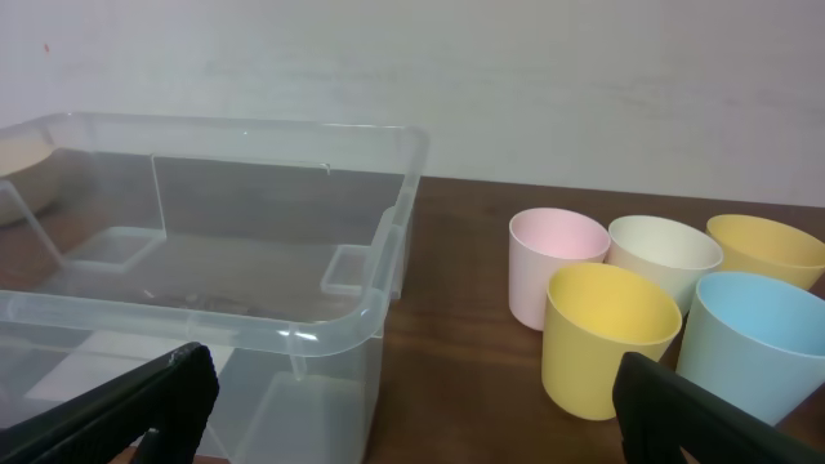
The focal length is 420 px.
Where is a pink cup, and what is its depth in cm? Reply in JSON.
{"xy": [560, 239], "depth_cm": 35.2}
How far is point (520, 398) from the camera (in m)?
0.29
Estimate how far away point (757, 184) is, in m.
0.54
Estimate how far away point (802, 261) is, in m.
0.31
